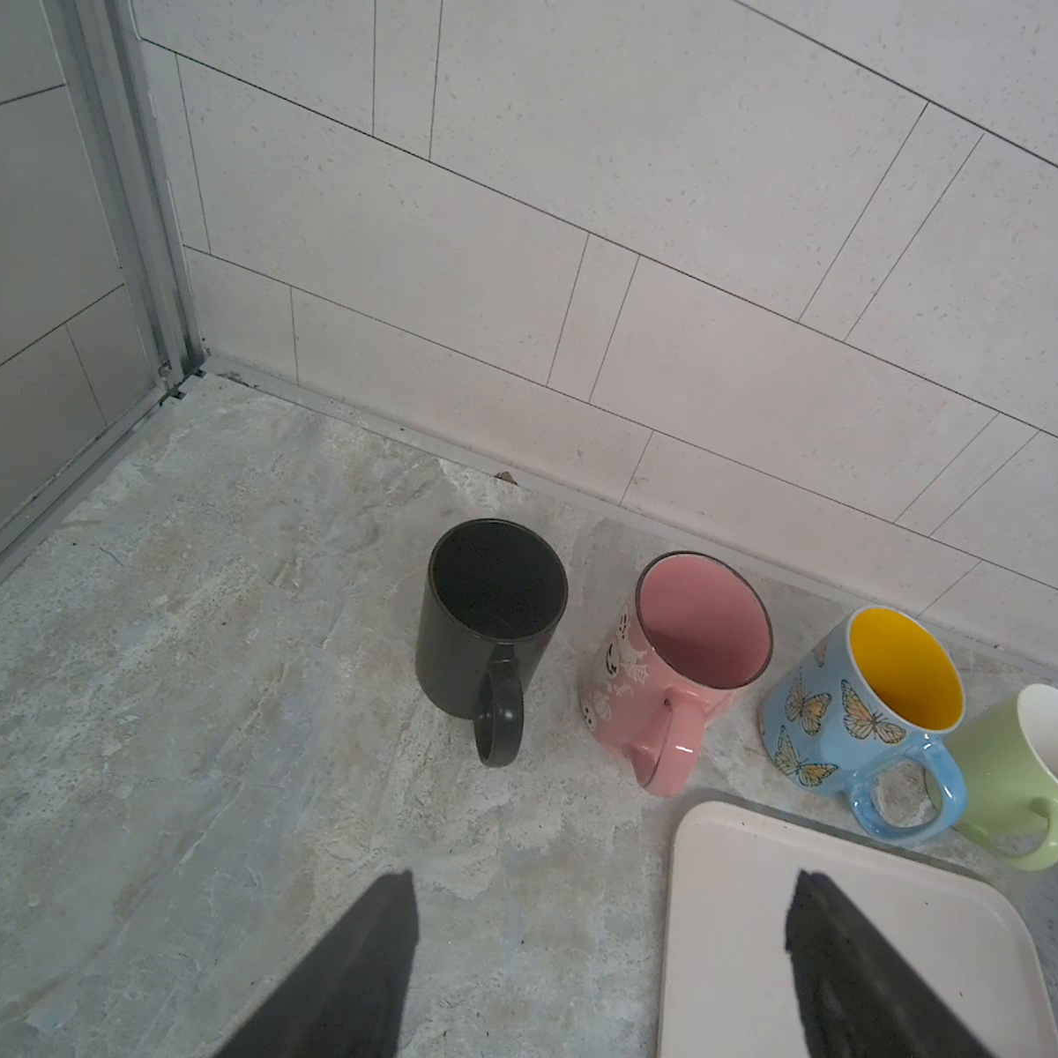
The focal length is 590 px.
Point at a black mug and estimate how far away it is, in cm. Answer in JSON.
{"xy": [468, 674], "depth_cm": 33.9}
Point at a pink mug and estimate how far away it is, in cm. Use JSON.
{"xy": [657, 659], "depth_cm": 31.7}
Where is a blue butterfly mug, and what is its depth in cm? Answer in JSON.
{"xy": [862, 711], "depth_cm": 36.1}
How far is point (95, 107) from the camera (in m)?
0.368
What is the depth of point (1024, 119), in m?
0.328
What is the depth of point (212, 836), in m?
0.308
